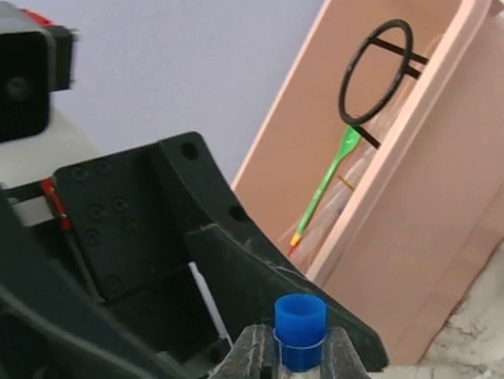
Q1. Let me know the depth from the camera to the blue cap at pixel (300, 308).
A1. 5.6 in.

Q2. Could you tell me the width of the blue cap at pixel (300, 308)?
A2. 0.5 in.

